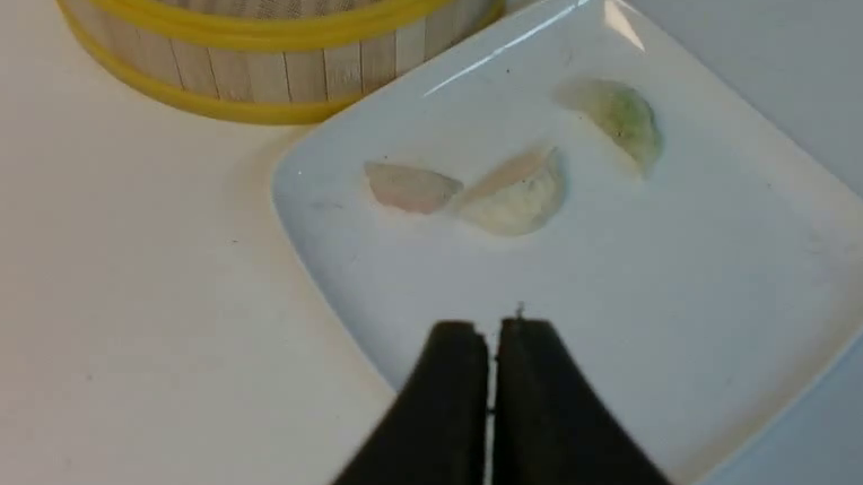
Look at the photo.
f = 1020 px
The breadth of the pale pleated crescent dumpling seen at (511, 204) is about 5 centimeters.
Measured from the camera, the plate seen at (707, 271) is 49 centimeters away.
